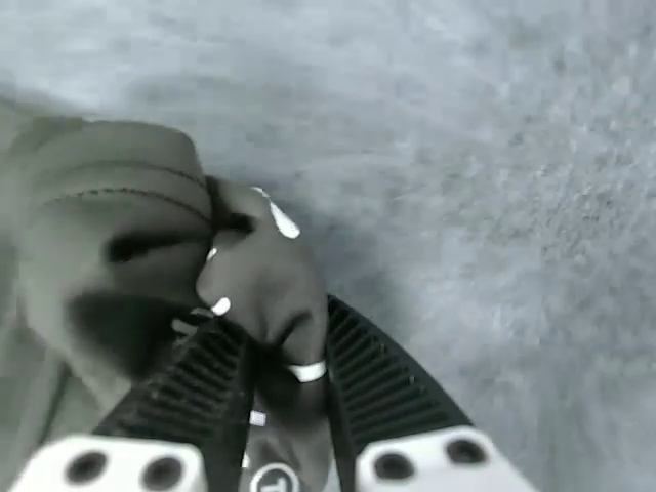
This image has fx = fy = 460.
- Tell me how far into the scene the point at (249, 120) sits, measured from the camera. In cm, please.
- about 13.2 centimetres
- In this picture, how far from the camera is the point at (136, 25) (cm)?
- about 12.6 centimetres
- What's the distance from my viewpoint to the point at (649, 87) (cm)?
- about 12.7 centimetres
